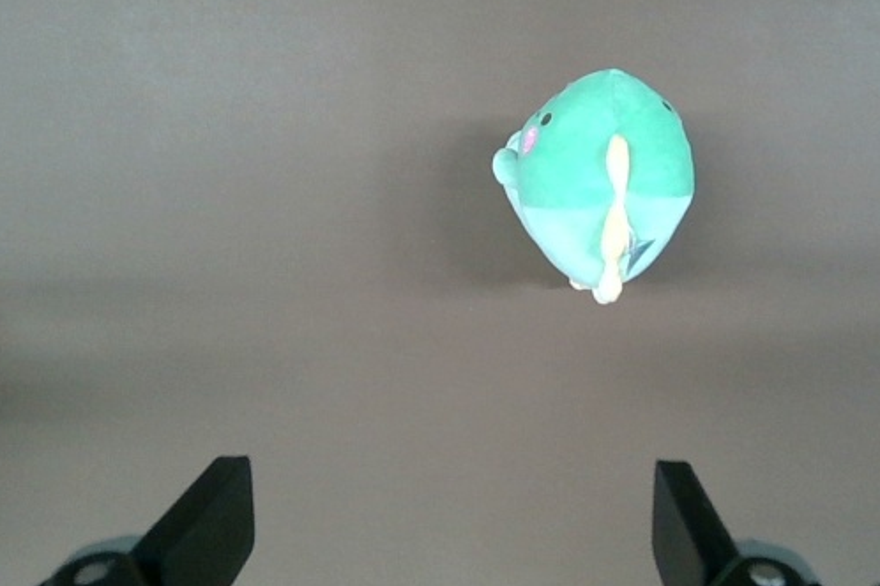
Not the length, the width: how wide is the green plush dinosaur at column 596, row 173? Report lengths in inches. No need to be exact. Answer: around 4in
